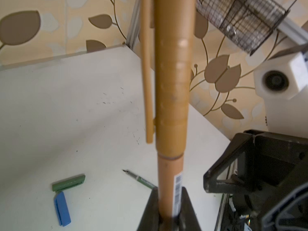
Which of the green cap at pixel (68, 183) and the spot at pixel (229, 147) is the camera farther from? green cap at pixel (68, 183)
Which of the spot at pixel (279, 165) and the spot at pixel (58, 217) is the camera farther from? spot at pixel (58, 217)
Which of the spot at pixel (7, 157) and the spot at pixel (70, 70) is the camera farther from? spot at pixel (70, 70)
Which of the spot at pixel (280, 111) and the spot at pixel (7, 169) is the camera farther from? spot at pixel (7, 169)
How far do you reckon the green cap at pixel (68, 183) is from the spot at pixel (70, 70)? (in millimetres) No need to be exact. Digits only. 349
Measure the straight-line distance from the spot at pixel (7, 157) to the spot at pixel (229, 147). (in millimetres) No need to be exact. Digits only. 416
